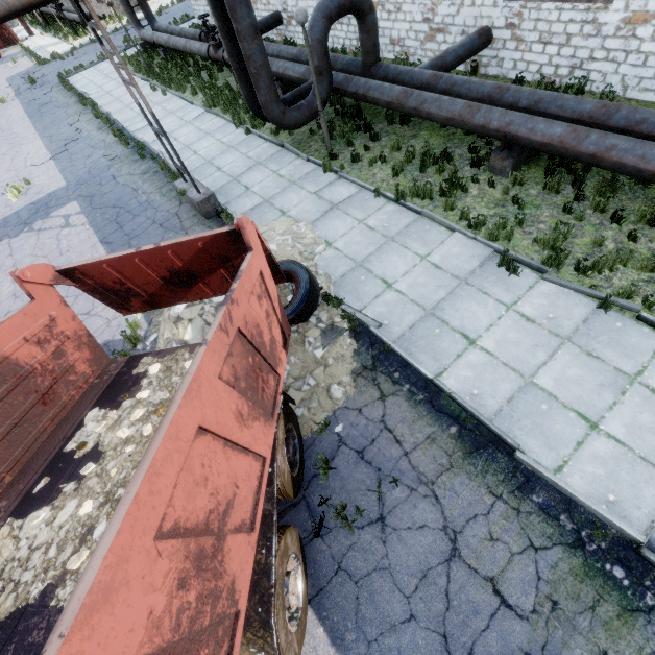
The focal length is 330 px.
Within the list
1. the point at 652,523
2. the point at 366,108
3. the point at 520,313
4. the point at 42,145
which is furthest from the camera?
the point at 42,145

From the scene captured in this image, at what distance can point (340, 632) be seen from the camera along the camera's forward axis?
4.06m

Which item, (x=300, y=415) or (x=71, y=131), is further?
(x=71, y=131)

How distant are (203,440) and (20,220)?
15296 millimetres

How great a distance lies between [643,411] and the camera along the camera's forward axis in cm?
466

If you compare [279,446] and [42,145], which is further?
[42,145]

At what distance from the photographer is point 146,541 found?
159 centimetres

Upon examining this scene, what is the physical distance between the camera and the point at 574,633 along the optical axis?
11.9 ft

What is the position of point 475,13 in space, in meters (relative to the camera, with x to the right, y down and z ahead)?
(4.56, -9.70, 10.19)

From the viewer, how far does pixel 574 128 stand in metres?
6.43

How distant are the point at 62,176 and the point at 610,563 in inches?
772

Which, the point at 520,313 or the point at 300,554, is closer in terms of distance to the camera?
the point at 300,554

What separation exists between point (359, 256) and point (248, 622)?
640 cm

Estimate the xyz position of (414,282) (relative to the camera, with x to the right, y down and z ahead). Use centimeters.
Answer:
(179, -93, 681)

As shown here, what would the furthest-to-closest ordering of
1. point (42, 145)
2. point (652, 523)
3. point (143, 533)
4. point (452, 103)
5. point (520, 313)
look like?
point (42, 145)
point (452, 103)
point (520, 313)
point (652, 523)
point (143, 533)

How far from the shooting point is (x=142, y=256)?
461 centimetres

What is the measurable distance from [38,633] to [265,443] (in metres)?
2.02

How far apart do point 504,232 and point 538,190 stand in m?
1.57

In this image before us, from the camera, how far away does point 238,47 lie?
866 cm

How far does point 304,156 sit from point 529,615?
11196mm

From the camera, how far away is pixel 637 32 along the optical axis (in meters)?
7.86

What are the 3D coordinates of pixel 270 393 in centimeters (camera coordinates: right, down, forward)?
(-64, 74, 377)

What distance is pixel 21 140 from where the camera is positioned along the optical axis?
17844mm
